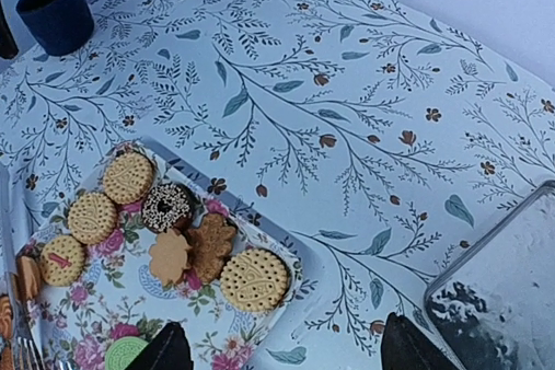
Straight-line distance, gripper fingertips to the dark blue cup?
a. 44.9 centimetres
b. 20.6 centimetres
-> a.
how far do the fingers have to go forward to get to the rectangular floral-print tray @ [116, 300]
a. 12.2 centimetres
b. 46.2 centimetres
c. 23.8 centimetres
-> a.
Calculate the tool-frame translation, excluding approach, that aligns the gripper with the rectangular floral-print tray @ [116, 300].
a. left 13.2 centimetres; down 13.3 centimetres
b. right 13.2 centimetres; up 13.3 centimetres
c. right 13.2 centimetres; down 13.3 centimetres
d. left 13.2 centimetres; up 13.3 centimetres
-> a.
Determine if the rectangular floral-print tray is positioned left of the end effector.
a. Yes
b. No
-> a.
